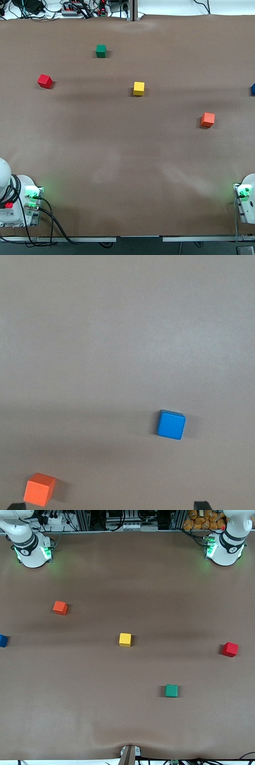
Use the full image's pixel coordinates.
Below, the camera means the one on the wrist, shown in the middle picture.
Is the breadth of the blue cube @ (171, 424) smaller than 1 inch?
=> No
Estimate how far from the lens the blue cube @ (171, 424) is.
=> Approx. 23.0 inches
